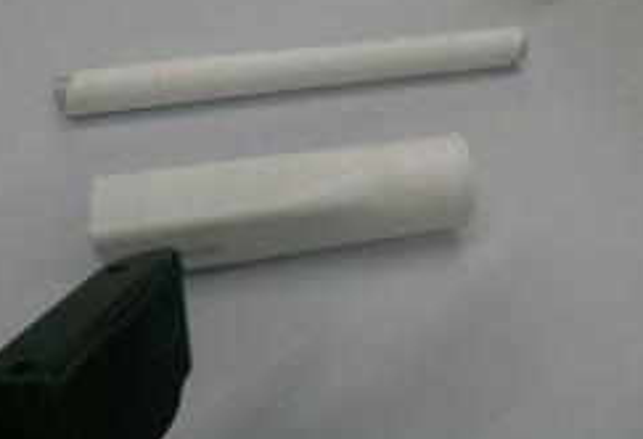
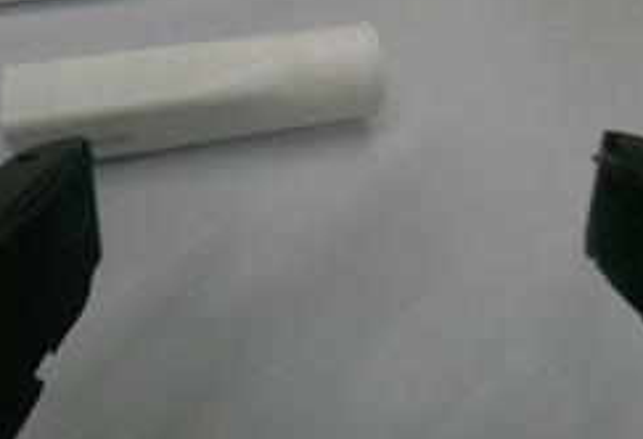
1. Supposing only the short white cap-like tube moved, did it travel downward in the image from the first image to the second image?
No.
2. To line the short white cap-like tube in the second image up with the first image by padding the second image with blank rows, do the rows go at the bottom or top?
Top.
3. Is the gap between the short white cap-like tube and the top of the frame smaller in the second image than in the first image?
Yes.
